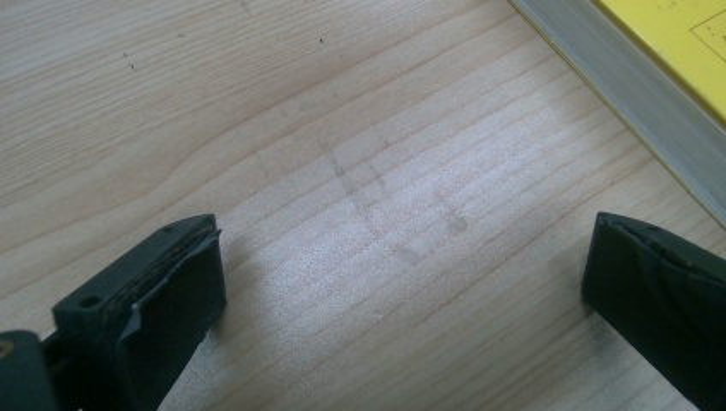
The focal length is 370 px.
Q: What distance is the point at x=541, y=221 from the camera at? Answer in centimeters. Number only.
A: 10.3
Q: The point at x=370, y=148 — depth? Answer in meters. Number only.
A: 0.110
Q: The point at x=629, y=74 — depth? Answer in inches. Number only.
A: 4.1
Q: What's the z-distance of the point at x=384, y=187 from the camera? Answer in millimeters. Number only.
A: 106
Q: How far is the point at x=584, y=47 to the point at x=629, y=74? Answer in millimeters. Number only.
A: 17
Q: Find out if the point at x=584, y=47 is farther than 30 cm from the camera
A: no
